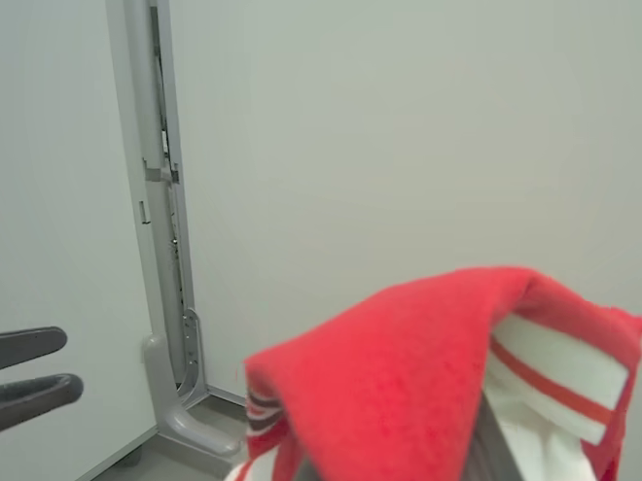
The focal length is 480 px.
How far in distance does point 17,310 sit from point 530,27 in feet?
2.34

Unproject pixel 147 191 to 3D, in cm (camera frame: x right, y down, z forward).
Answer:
(-27.7, -7.5, 83.6)

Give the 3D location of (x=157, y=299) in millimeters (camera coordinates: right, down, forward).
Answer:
(-276, 103, 848)

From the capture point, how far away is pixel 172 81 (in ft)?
2.80

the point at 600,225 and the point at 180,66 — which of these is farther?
the point at 180,66

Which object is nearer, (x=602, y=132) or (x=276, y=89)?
(x=602, y=132)

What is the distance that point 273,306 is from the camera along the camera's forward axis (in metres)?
0.86

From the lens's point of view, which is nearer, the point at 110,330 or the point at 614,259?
the point at 614,259

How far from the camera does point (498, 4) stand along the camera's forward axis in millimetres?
550

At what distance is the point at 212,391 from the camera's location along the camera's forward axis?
1.00 meters

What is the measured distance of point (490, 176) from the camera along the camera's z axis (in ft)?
1.99

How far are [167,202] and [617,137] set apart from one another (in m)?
0.72

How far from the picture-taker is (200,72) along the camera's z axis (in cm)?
81.4

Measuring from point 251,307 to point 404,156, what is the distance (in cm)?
40.3

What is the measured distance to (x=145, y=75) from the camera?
2.592 ft

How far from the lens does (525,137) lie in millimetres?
572

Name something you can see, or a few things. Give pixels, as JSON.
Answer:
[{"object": "jersey", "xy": [393, 395]}]

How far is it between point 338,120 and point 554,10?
304 millimetres
